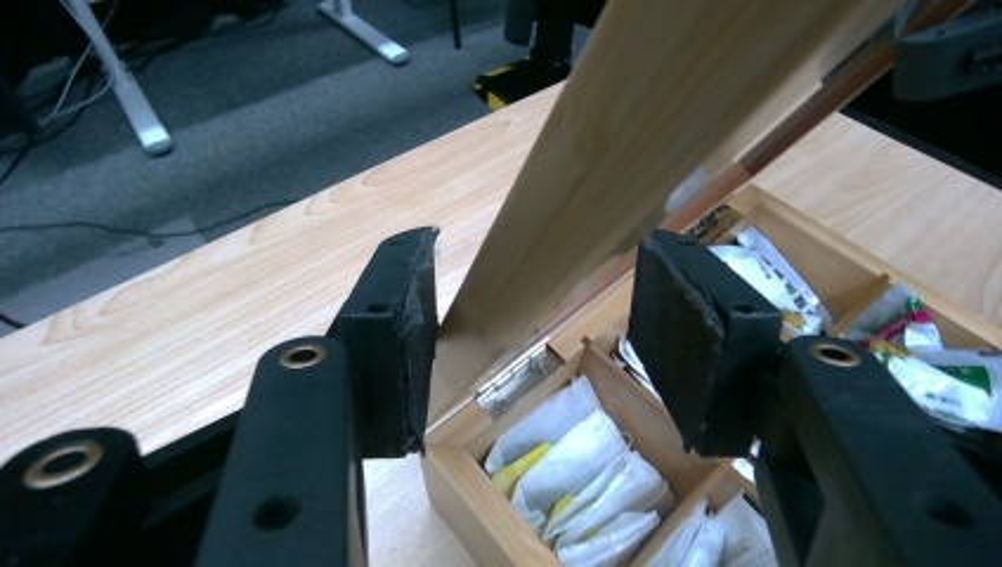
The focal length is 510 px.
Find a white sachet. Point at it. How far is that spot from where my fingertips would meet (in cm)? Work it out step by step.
Where the fingertips would meet: at (546, 292), depth ≈ 11.2 cm
White sachet: at (587, 450), depth ≈ 21.3 cm
Ahead = object depth − fingertip depth = 21.3 − 11.2 = 10.1 cm
Right of the fingertips ≈ 2.6 cm
Down from the fingertips ≈ 6.7 cm
Straight-line distance = √(ahead² + right² + down²) = √(10.1² + 2.6² + 6.7²) = 12.4 cm
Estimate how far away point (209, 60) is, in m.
1.698
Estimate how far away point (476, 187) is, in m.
0.385
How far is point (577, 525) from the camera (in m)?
0.199
